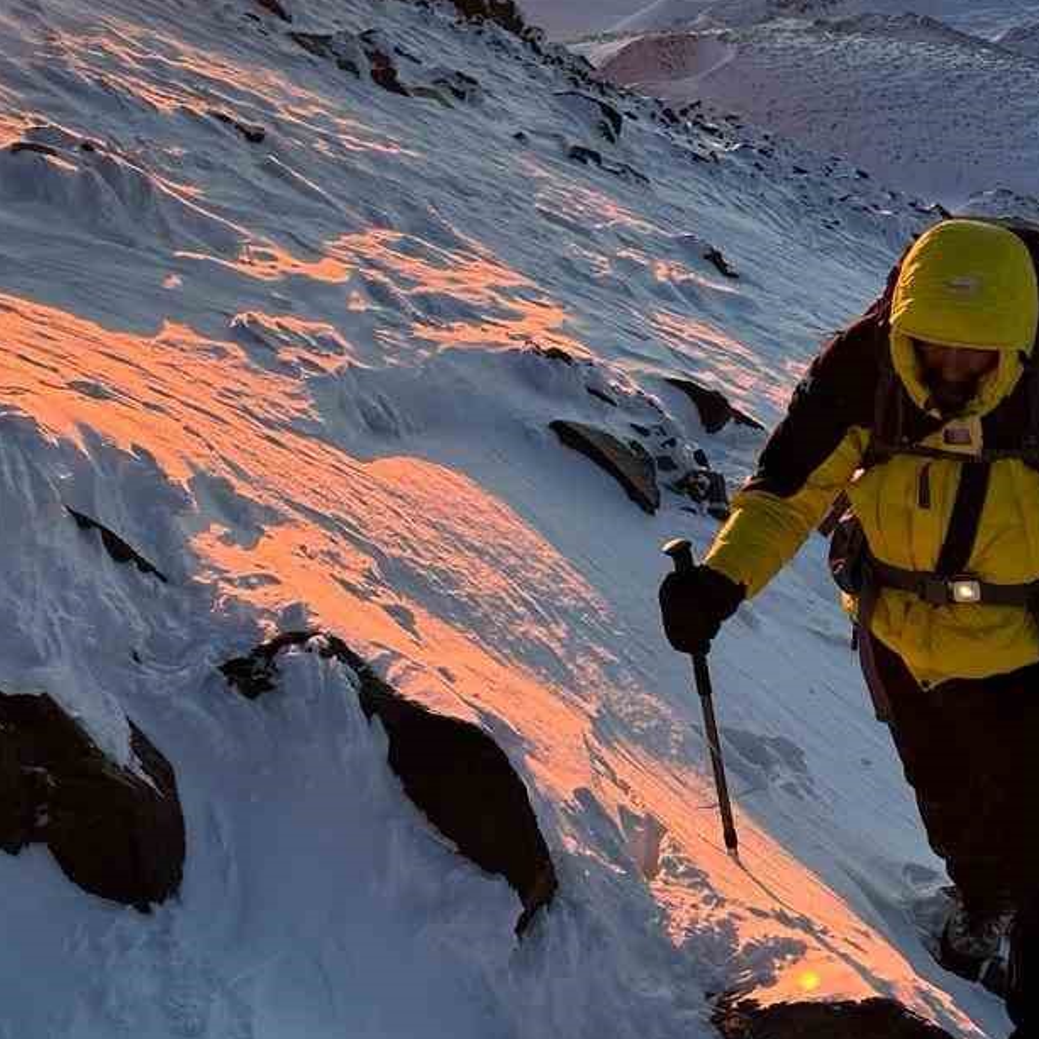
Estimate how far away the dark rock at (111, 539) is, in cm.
524.2
